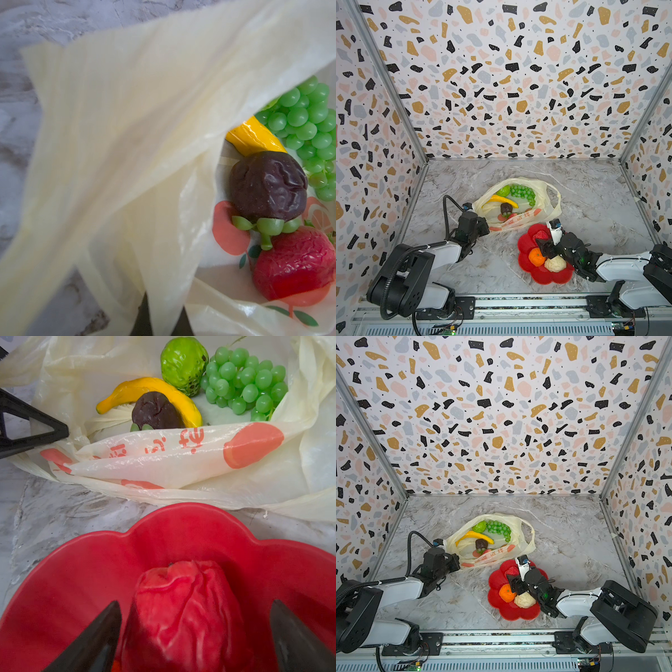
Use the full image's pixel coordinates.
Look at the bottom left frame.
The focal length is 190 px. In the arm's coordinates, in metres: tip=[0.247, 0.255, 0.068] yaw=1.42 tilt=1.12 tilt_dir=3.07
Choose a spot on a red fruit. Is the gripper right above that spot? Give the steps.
Red fruit: pixel (181, 592)
Where the gripper would land: (197, 610)
Gap right in the picture ≈ -0.005 m
Gap up in the picture ≈ 0.005 m
Picture right, in the arm's axes = (cos(yaw), sin(yaw)) = (cos(1.42), sin(1.42)) = (0.150, 0.989)
Picture up, in the arm's axes = (-sin(yaw), cos(yaw)) = (-0.989, 0.150)
Move = gap right × picture right + gap up × picture up = -0.005 × (0.150, 0.989) + 0.005 × (-0.989, 0.150) = (-0.006, -0.004) m
Target = tip + move = (0.247, 0.255) + (-0.006, -0.004) = (0.241, 0.251) m
Distance to move = √((-0.006)² + (-0.004)²) = 0.007 m
Lined up (within 0.02 m)? 0.007 < 0.02, so yes
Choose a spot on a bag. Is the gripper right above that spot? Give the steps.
Bag: pixel (323, 423)
Where the gripper would land: (197, 610)
Gap right in the picture ≈ 0.096 m
Gap up in the picture ≈ 0.110 m
Picture right, in the arm's axes = (cos(yaw), sin(yaw)) = (cos(1.42), sin(1.42)) = (0.150, 0.989)
Picture up, in the arm's axes = (-sin(yaw), cos(yaw)) = (-0.989, 0.150)
Move = gap right × picture right + gap up × picture up = 0.096 × (0.150, 0.989) + 0.110 × (-0.989, 0.150) = (-0.094, 0.111) m
Target = tip + move = (0.247, 0.255) + (-0.094, 0.111) = (0.153, 0.366) m
Distance to move = √((-0.094)² + 0.111²) = 0.145 m
Lined up (within 0.02 m)? 0.145 ≥ 0.02, so no
